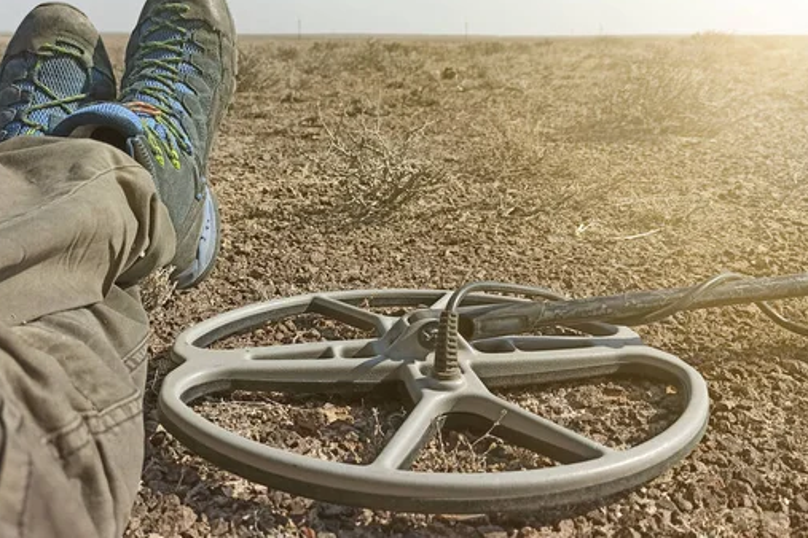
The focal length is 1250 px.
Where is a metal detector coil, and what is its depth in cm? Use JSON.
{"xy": [427, 400], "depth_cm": 77.9}
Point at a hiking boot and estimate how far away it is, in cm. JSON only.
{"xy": [174, 109], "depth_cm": 103.8}
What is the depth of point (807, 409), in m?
0.82
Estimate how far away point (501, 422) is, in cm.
77.7
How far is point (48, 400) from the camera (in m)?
0.63
